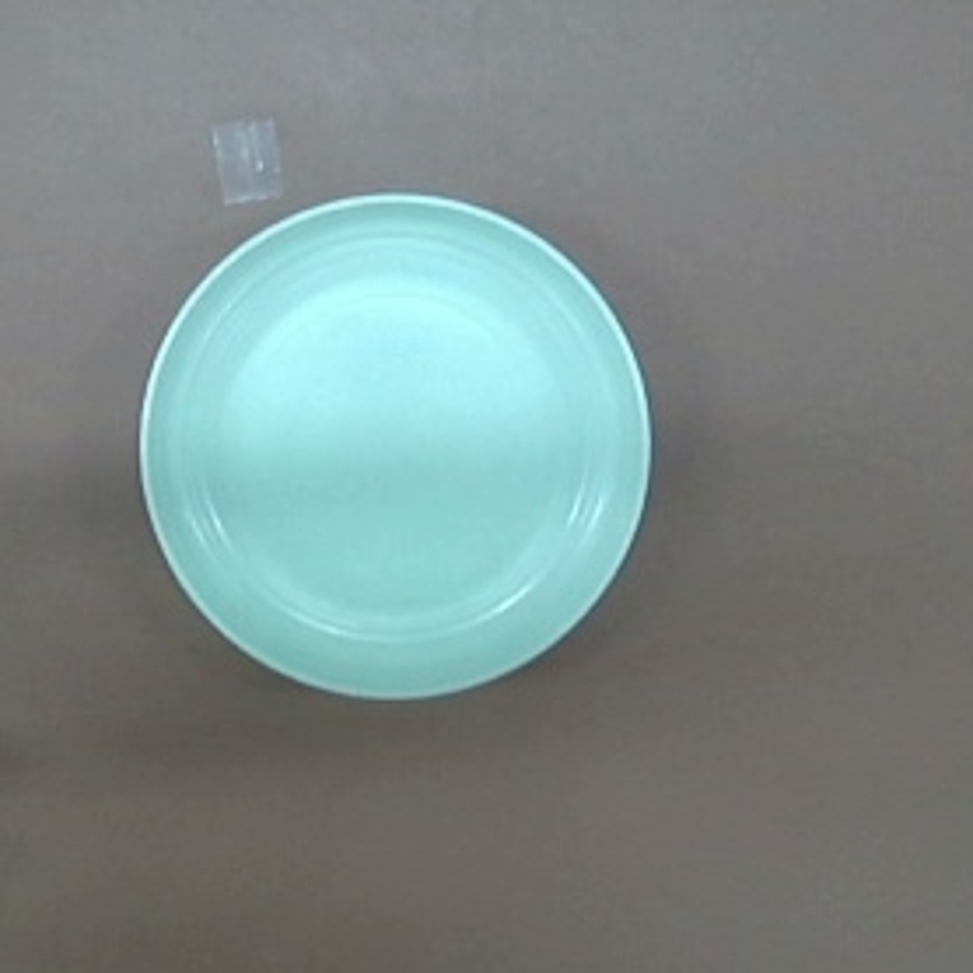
Input: What's the distance from my viewpoint to the plate seen at [397, 411]?
[1] 25.2 cm
[2] 54.3 cm
Output: [2]
Input: will need to grip the plate seen at [397, 411], how wide is it
[1] 11.6 cm
[2] 19.8 cm
Output: [2]
